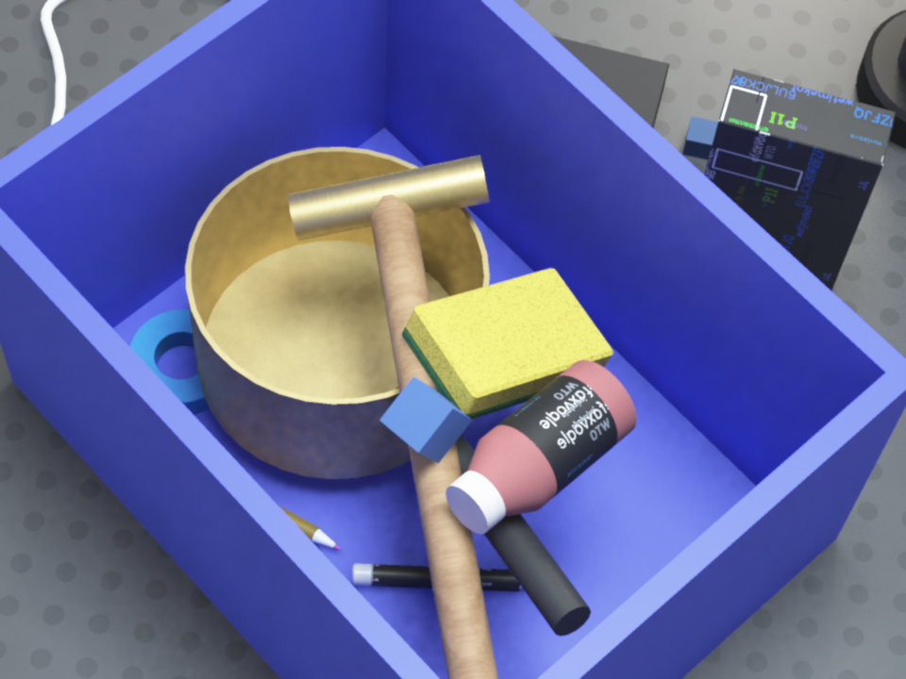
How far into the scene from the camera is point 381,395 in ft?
3.911

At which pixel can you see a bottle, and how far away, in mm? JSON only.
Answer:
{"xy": [543, 446], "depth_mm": 1115}

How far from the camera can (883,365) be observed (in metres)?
1.101

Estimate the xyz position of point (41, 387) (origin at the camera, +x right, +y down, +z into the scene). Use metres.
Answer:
(-0.236, 0.027, 1.262)

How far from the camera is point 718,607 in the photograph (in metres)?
1.165

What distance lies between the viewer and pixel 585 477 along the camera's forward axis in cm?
130.4

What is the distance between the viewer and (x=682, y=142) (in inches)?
55.78

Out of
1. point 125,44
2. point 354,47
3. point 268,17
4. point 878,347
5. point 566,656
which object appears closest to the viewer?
point 566,656

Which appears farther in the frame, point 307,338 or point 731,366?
point 307,338

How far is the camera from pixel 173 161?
1.240 metres

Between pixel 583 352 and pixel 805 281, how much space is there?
5.21 inches

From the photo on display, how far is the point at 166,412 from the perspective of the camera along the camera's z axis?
3.523 ft

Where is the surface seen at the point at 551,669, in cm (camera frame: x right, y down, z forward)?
(4.6, 15.3, 102.2)

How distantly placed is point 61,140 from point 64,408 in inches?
7.01

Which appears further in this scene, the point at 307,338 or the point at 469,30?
the point at 307,338

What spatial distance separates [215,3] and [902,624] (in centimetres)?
59.7

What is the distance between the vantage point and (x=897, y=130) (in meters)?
1.406

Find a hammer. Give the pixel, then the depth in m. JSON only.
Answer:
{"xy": [402, 295], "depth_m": 1.195}

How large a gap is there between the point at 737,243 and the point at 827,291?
0.175ft
